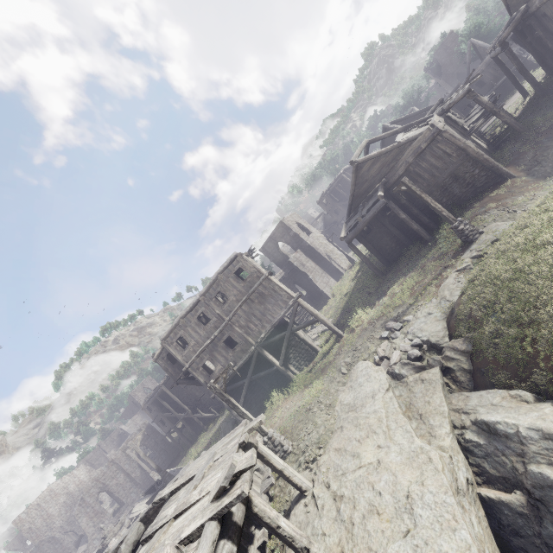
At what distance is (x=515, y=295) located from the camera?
8477 millimetres

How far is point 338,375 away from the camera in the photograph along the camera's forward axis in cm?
1630

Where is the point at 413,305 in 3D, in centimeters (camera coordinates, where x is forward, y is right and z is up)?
(1455, 721, -152)

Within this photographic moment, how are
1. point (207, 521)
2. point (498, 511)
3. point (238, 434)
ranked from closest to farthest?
point (207, 521) → point (498, 511) → point (238, 434)

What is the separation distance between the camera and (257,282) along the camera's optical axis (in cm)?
2100

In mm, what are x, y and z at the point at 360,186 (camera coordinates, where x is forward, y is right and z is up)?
(22000, 6703, 7184)

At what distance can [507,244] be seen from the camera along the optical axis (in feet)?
34.8

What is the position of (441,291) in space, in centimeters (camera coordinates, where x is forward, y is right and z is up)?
(1343, 799, -73)

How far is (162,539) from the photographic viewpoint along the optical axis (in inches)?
241

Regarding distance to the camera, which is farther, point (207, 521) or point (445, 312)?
point (445, 312)

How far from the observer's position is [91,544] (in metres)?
35.9

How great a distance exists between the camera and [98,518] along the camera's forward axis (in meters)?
37.4

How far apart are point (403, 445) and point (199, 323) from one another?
16180 millimetres

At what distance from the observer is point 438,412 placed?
342 inches

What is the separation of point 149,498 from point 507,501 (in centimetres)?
2639

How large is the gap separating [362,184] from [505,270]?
14.2 metres

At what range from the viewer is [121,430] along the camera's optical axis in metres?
65.6

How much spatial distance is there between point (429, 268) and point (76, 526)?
71752mm

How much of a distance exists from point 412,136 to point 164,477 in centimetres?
3213

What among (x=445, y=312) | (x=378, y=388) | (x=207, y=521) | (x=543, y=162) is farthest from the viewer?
(x=543, y=162)

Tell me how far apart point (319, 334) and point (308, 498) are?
16.3m

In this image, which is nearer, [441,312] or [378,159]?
[441,312]

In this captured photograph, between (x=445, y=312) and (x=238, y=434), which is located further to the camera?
(x=445, y=312)
